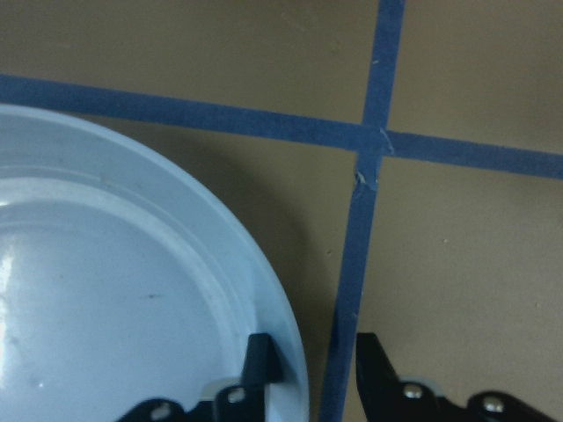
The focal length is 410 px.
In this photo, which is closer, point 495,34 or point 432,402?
point 432,402

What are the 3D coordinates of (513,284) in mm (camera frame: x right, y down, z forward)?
(94, 30, 168)

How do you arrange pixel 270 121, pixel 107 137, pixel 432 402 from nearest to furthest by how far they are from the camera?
1. pixel 432 402
2. pixel 107 137
3. pixel 270 121

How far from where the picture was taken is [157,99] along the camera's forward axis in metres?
0.150

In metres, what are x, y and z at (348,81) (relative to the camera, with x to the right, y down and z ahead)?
(0.025, -0.049, 0.155)

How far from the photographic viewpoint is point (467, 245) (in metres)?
0.165

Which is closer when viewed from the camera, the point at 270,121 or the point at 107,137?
the point at 107,137

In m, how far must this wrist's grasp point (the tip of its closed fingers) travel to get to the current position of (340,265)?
0.038

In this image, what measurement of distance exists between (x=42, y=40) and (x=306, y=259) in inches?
4.93

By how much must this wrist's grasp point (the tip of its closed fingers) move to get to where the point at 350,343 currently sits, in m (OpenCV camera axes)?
(0.015, -0.004, 0.004)

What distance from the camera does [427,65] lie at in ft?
0.513

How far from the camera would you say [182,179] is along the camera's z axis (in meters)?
0.135

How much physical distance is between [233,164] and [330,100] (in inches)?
1.73

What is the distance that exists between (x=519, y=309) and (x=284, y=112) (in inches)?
4.94

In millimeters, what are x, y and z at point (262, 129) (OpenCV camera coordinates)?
(-8, -31, 154)

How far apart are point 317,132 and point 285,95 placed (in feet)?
0.060

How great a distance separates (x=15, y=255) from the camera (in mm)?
150

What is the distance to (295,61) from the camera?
6.02 inches

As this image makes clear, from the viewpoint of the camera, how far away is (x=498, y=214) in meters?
0.164

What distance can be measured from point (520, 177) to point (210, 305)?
0.132m

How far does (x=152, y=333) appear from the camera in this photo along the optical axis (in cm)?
15.7

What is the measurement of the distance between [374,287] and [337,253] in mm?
20

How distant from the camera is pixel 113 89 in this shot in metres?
0.149

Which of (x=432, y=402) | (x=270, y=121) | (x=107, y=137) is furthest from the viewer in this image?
(x=270, y=121)

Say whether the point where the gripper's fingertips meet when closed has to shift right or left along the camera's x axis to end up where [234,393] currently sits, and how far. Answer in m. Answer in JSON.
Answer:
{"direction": "left", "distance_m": 0.025}

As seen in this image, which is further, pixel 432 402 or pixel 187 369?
pixel 187 369
